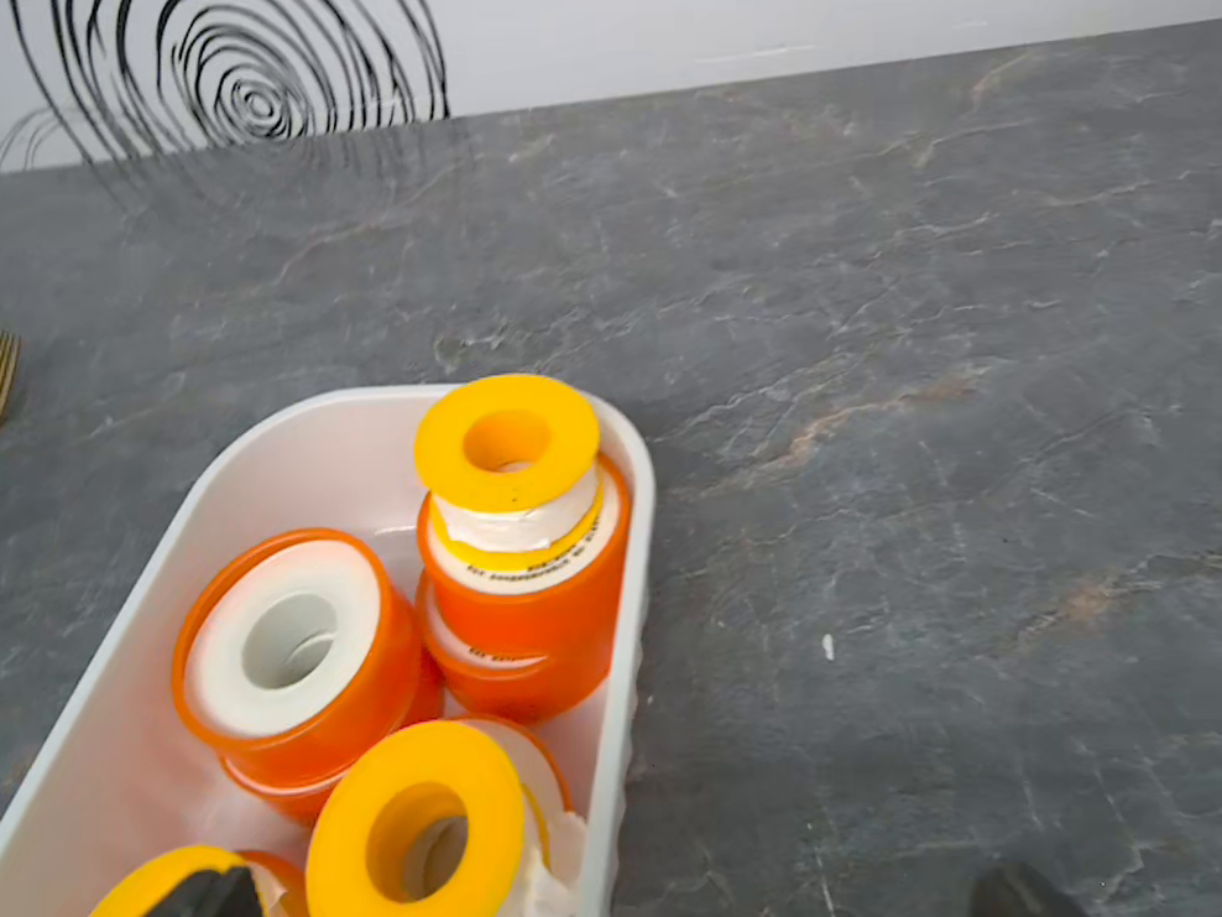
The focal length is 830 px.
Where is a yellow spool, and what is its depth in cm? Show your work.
Location: (507, 439)
Endpoints: (414, 443), (599, 443)
Apparent span = 599 − 414 = 185 px
Real span ≈ 5.8 cm
Distance from the camera = focal length × real span / apparent span = 830 × 5.8 / 185 = 26.0 cm
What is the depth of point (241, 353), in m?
0.448
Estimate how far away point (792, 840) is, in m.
0.242
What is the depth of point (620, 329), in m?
0.405
